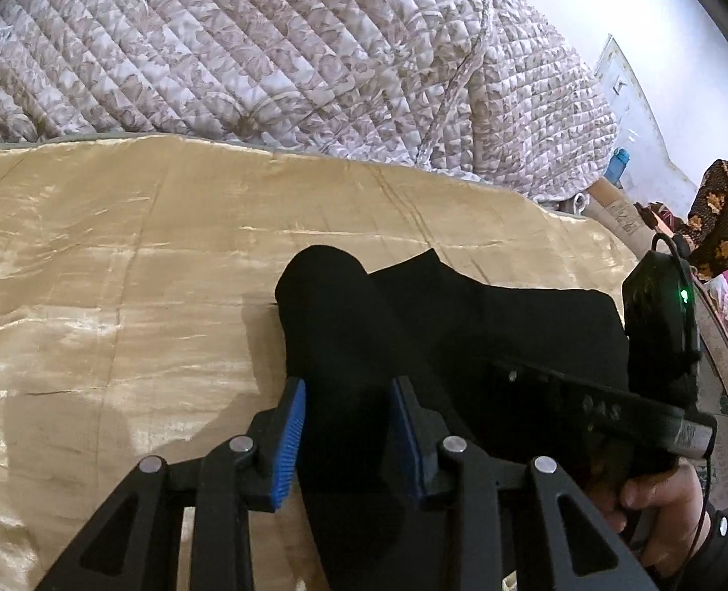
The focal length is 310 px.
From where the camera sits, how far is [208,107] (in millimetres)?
304

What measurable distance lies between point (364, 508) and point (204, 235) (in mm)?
201

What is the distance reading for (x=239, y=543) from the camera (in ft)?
0.141

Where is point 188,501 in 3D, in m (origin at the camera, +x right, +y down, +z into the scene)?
(-0.046, 0.055, 0.059)

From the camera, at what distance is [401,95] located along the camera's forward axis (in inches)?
15.78

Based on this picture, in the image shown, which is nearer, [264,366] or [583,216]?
[264,366]

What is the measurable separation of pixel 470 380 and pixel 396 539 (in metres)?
0.108

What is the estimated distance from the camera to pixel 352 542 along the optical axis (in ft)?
0.309

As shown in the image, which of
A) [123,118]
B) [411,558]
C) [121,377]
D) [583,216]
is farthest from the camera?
[583,216]

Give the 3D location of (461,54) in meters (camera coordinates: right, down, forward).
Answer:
(0.154, -0.367, 0.348)

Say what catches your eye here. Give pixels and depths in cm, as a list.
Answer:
- golden satin sheet (97, 281): 14.1 cm
- quilted beige bedspread (275, 52): 29.4 cm

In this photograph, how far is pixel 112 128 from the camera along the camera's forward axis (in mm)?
257

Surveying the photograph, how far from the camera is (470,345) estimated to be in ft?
0.666

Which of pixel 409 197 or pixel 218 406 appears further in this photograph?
pixel 409 197

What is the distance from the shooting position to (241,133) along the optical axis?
347mm

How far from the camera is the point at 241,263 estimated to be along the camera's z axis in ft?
0.646

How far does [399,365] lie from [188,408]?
10.5cm

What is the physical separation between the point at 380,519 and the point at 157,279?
0.588 feet
